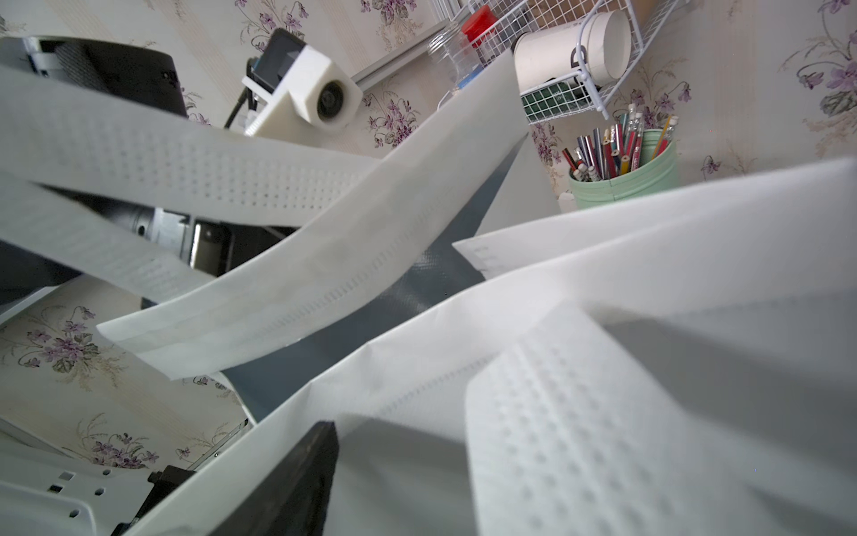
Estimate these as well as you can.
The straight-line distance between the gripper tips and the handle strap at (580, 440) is 58 mm.
